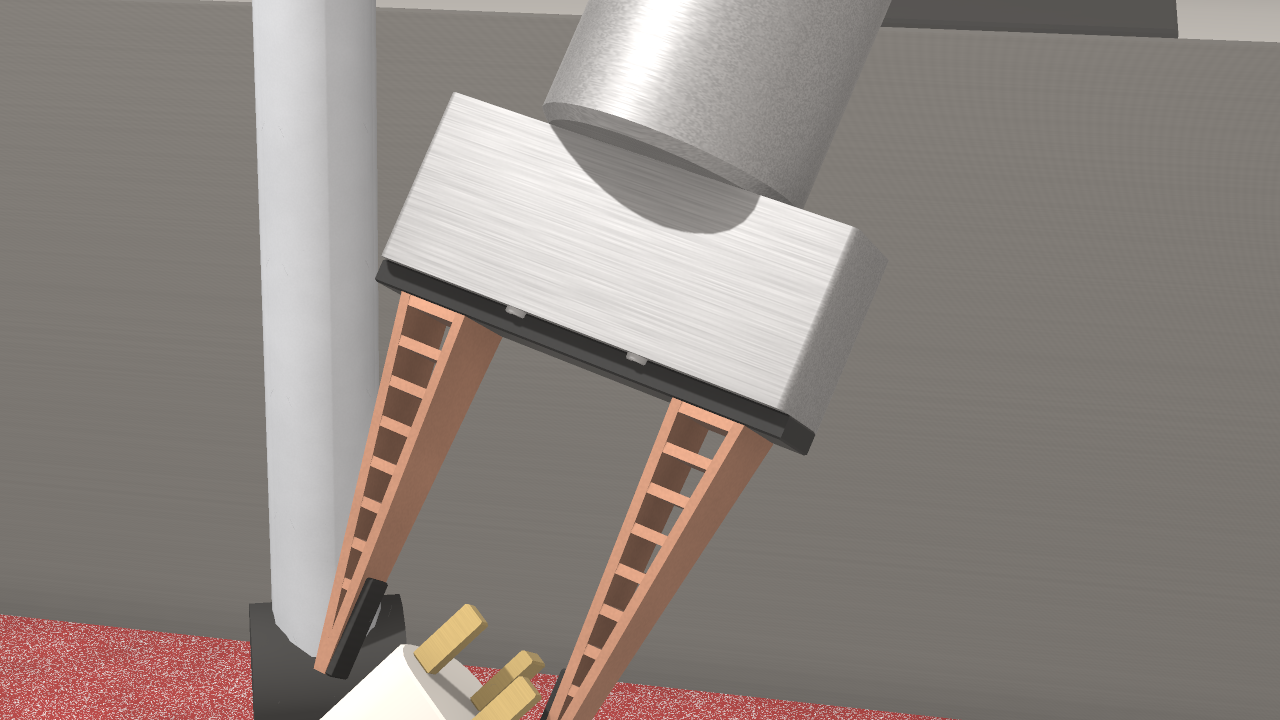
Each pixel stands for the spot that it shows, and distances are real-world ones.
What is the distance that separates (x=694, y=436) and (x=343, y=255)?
0.419 m

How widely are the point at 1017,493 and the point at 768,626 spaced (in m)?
0.188

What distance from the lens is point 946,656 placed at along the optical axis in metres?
1.369

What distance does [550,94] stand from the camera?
1.644 feet

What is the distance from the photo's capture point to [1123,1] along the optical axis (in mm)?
2268

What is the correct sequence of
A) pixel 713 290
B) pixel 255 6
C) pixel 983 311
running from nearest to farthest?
pixel 713 290 < pixel 255 6 < pixel 983 311

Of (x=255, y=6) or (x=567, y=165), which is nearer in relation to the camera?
(x=567, y=165)

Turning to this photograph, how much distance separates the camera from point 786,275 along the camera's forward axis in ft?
1.566

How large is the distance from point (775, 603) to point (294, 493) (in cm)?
52.4

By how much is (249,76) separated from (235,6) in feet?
0.149

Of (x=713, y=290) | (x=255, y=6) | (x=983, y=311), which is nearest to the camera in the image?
(x=713, y=290)

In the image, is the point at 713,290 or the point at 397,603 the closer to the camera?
the point at 713,290

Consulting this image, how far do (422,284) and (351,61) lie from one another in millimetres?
360

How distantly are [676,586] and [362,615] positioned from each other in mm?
78

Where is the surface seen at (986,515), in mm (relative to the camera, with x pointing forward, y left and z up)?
(1338, -219, -98)

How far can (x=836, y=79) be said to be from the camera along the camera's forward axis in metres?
0.494

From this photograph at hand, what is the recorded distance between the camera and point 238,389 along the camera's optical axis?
143.7 centimetres

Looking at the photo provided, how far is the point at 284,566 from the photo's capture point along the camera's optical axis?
951mm

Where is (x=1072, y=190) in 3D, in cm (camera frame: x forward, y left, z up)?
(127.3, -26.0, 10.2)

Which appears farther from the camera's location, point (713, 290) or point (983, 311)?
point (983, 311)

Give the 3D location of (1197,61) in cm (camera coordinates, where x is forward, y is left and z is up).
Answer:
(123.7, -32.5, 17.4)

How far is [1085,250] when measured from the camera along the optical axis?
4.201 feet

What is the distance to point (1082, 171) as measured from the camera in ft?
4.162
